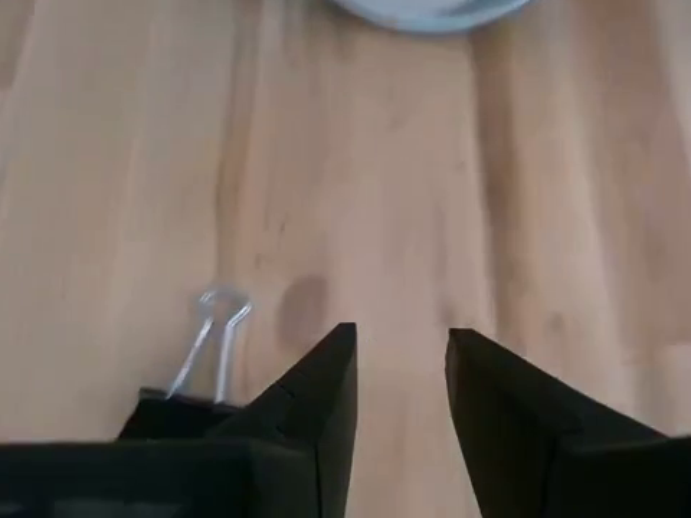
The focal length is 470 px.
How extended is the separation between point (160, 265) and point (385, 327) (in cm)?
8.0

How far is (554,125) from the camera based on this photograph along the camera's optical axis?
0.594 ft

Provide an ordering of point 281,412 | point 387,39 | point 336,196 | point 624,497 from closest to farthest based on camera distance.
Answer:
point 624,497, point 281,412, point 336,196, point 387,39

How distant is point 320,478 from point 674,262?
16.3 centimetres

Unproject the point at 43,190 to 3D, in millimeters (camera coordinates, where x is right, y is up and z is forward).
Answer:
(-109, 25, 171)

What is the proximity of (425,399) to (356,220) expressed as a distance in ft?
0.21

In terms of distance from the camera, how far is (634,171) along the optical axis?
17.5cm

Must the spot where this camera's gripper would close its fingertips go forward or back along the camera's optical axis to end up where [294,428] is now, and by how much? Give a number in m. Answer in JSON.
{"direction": "back", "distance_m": 0.048}

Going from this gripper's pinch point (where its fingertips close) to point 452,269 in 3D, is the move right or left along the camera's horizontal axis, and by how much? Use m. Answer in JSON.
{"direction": "right", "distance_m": 0.023}

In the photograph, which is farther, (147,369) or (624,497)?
(147,369)

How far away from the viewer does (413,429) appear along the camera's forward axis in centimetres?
14.7

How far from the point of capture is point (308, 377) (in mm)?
76

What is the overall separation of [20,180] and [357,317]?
0.434 feet

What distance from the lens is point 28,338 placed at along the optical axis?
0.15 meters

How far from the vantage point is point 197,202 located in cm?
17.0

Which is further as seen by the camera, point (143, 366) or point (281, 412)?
point (143, 366)

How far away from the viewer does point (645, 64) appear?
19.1 centimetres

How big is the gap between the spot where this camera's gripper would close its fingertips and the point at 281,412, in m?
0.05

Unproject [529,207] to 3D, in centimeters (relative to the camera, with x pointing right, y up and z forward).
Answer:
(6.8, 1.9, 17.0)

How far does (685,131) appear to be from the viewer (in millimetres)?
181

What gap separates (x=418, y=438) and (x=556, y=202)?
0.325ft

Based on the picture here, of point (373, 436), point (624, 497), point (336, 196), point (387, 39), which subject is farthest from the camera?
point (387, 39)

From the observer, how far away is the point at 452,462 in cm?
14.4

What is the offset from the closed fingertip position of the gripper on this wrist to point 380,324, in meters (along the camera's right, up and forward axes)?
(-0.003, -0.003, 0.048)

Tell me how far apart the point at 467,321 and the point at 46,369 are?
0.453 feet

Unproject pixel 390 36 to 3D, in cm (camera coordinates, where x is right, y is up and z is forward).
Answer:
(1.9, 9.3, 19.4)

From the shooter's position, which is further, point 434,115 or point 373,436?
point 434,115
